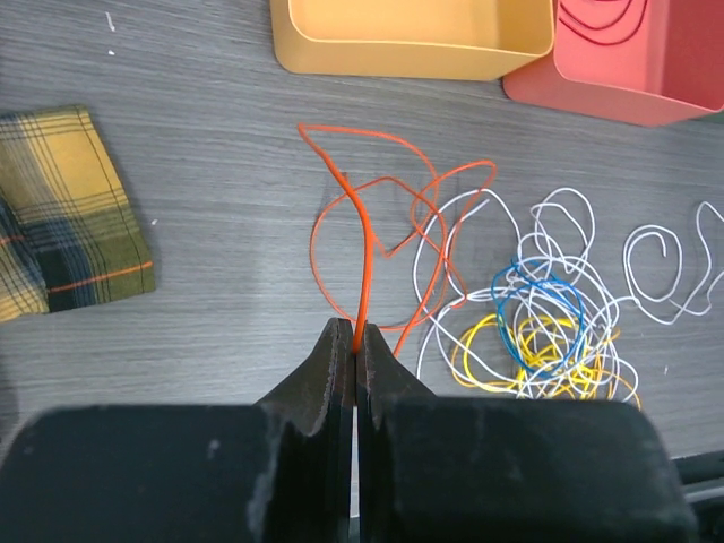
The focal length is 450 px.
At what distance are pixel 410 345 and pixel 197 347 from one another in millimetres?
154

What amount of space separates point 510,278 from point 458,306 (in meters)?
0.054

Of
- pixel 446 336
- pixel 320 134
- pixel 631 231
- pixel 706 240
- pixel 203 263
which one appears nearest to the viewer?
pixel 203 263

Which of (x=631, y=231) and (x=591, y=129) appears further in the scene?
(x=631, y=231)

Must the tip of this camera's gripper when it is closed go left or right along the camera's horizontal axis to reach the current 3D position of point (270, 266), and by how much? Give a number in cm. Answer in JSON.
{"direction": "left", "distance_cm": 5.9}

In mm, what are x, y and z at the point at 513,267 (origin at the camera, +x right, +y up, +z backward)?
(123, 5, -365)

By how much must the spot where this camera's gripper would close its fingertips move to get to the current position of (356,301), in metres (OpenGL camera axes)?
(-0.001, -0.002, -0.175)

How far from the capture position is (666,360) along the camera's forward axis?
1.460ft

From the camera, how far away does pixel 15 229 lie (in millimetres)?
217

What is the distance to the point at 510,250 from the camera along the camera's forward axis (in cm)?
36.8

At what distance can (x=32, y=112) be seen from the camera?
0.764 ft

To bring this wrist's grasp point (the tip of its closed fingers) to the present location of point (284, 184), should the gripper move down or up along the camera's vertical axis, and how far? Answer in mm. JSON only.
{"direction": "up", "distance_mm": 78}

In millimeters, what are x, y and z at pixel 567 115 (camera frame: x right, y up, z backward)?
(176, 136, -379)

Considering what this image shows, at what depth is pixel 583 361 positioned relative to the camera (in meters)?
0.357

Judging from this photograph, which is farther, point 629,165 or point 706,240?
point 706,240

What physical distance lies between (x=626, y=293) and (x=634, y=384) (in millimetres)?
92

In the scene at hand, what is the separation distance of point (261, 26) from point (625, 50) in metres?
0.323

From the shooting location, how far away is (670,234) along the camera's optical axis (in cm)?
43.3

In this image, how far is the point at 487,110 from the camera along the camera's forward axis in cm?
35.0

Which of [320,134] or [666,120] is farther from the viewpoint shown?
[666,120]

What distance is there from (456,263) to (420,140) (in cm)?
9.8

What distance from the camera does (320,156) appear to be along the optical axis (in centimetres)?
30.8

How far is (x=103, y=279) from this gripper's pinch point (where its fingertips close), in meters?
0.170

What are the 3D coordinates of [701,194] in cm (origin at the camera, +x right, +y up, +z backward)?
(34.3, 8.1, -44.5)

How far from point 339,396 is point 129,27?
11.07 inches

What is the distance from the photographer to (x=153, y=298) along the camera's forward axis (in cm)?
27.7

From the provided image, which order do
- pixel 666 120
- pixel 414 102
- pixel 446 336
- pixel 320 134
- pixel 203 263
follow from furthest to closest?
pixel 666 120 → pixel 446 336 → pixel 414 102 → pixel 320 134 → pixel 203 263
